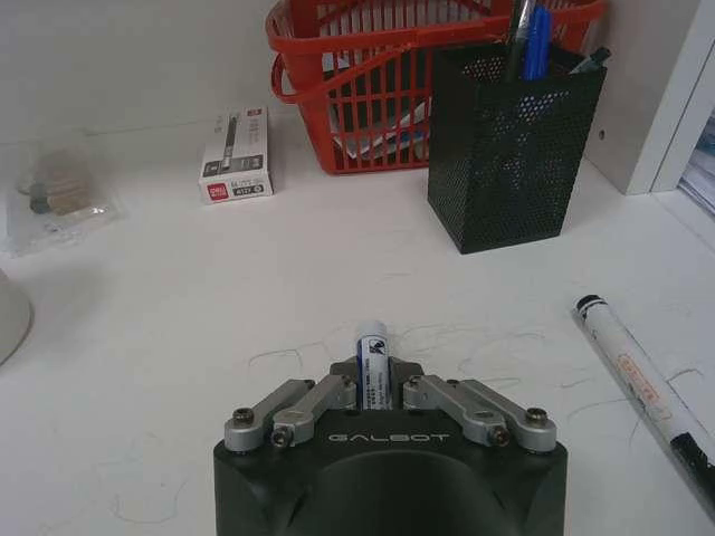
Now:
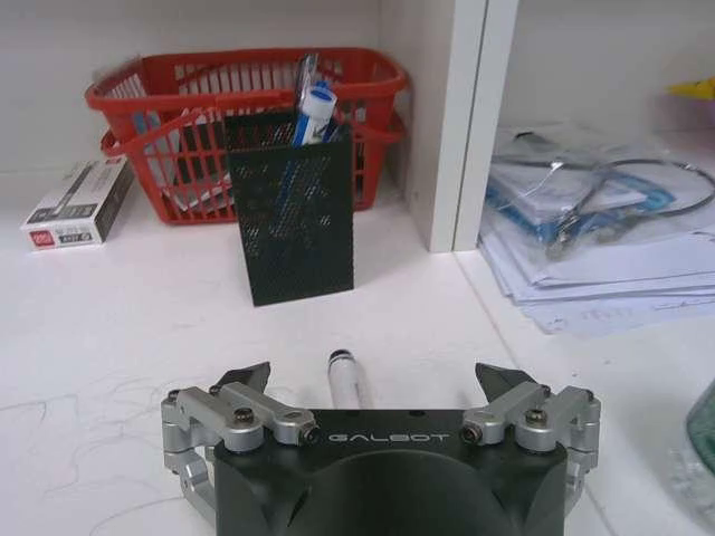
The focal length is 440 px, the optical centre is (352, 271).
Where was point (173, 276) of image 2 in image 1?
[361, 225]
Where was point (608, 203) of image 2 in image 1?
out of view
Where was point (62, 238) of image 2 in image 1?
[235, 191]
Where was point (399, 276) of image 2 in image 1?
[602, 220]
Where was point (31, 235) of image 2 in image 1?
[209, 188]
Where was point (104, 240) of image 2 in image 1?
[274, 192]
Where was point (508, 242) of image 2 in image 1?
out of view
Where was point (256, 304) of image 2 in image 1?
[463, 252]
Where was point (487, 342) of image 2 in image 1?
out of view
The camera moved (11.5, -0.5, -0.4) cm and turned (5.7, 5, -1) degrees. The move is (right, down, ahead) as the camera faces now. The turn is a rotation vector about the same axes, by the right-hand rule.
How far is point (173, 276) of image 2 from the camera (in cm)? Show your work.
Match in image 1: (361, 225)
Lens distortion: small
Corrected for the turn = (361, 225) rotated by (-5.7, -5, 1) degrees = (323, 269)
Shift in x = 323 - 173 = 150 px
Pixels from centre = 323 - 352 = -29 px
Depth = (focal length * move right - pixels from centre * move ahead) / shift = (440 * 11.5 - (-29) * (-0.4)) / 150 = (5060 - 11.6) / 150 = 5048.4 / 150 = 33.7 cm
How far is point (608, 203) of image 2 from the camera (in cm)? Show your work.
Match in image 1: out of view, so can't triangulate
Depth: about 35.1 cm
